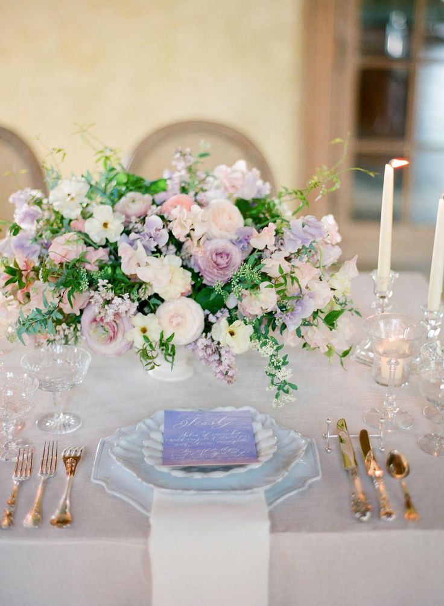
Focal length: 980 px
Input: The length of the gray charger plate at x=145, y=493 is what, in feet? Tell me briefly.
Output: 1.0 feet, roughly.
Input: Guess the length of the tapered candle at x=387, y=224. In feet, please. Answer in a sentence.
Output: It's 0.7 feet long.
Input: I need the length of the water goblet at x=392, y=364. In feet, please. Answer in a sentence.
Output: It's 0.6 feet long.
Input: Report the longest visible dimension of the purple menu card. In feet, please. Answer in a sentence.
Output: My estimate is 0.4 feet.
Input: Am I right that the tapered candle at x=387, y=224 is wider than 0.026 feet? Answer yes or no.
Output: Yes
